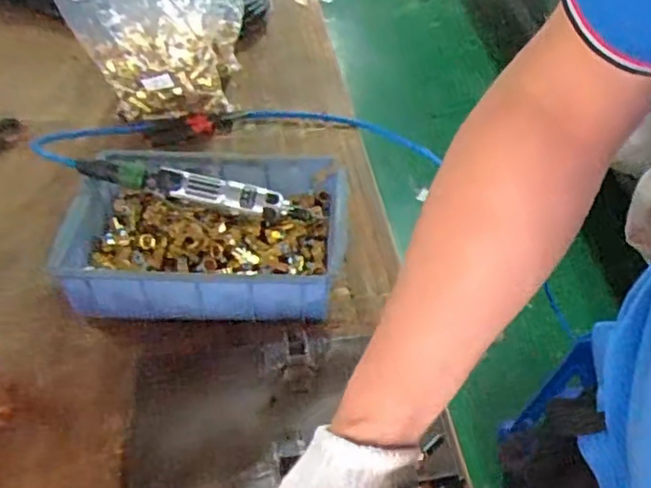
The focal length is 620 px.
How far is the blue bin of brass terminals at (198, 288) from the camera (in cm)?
72.2
